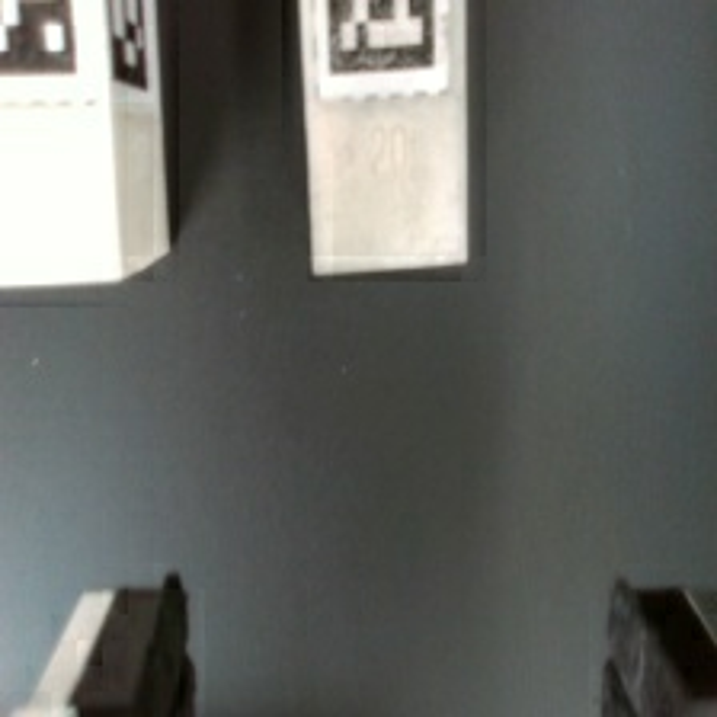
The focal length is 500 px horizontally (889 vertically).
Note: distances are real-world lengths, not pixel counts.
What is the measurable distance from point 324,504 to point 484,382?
0.047 metres

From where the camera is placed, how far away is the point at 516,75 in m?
0.127

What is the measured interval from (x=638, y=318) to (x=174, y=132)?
12.3cm

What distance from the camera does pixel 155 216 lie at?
117 millimetres

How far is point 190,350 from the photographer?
5.06 inches

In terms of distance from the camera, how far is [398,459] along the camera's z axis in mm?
136

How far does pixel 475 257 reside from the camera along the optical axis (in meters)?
0.131

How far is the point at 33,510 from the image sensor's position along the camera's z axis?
13.0cm

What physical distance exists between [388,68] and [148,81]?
57mm

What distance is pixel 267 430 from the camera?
13.2cm

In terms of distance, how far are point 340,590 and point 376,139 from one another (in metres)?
0.074

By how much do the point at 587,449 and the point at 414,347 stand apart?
0.167 feet

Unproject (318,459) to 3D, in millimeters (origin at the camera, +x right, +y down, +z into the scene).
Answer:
(-12, 16, 134)

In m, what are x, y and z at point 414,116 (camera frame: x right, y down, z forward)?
(0.010, -0.025, 0.096)

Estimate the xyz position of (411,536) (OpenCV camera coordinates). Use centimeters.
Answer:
(1.3, 2.8, 13.8)

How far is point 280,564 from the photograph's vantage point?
0.448 ft

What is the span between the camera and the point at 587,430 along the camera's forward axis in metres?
0.138
